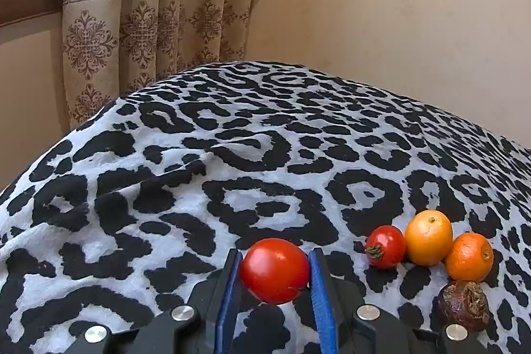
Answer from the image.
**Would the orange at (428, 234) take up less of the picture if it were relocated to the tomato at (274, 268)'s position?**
no

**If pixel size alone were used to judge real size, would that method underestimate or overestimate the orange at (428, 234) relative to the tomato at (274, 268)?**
underestimate

